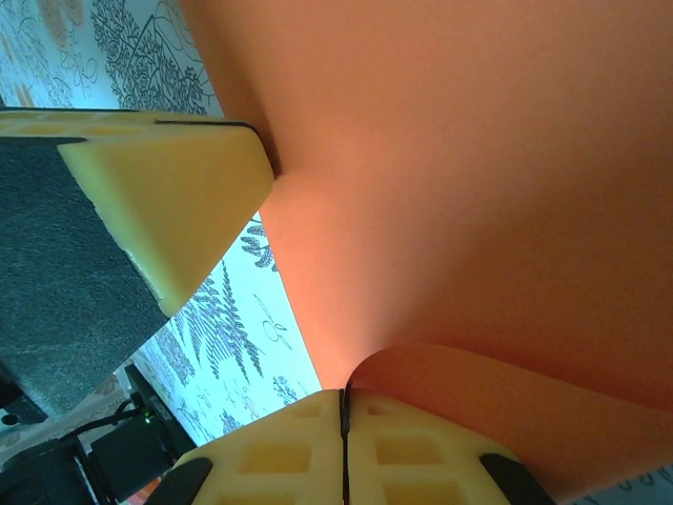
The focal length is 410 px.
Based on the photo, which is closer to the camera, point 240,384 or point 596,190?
point 596,190

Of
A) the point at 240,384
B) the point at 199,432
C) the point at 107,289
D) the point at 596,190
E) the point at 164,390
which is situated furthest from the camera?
the point at 164,390

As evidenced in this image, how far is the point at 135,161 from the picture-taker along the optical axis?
6.8 cm

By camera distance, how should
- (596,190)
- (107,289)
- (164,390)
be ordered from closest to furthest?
(596,190)
(107,289)
(164,390)

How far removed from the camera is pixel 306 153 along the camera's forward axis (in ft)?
0.285

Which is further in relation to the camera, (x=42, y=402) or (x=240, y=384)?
(x=240, y=384)

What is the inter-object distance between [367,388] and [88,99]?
0.196 m

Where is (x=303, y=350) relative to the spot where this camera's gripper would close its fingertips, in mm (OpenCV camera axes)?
(-12, -6, 31)

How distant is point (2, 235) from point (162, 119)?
0.129 ft

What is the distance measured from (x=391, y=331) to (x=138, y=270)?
2.02 inches

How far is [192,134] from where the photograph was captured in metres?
0.077

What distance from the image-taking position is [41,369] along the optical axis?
7.6cm

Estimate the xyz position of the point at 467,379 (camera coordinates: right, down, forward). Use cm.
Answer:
(2.3, 2.2, 7.2)

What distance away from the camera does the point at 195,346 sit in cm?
22.3

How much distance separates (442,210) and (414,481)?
0.133 feet

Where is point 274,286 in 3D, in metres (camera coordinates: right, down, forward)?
(-0.019, 0.010, 0.123)

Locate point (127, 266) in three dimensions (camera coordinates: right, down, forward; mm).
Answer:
(-38, 3, 72)

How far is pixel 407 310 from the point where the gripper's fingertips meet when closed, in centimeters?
2.9

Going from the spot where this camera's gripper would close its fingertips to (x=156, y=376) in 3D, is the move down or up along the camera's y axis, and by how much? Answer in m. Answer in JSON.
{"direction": "down", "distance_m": 0.077}

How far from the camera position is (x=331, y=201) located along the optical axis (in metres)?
0.087

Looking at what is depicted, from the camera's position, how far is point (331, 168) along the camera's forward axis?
8.3cm

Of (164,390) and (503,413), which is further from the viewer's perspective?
(164,390)

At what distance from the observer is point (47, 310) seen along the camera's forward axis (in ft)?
0.235

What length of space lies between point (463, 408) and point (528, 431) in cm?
1.1

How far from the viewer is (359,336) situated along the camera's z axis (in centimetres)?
9.8

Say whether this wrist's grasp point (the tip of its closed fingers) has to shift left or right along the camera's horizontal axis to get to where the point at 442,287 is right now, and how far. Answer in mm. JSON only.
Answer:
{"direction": "right", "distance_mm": 17}

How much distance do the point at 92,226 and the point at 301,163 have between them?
0.042 m
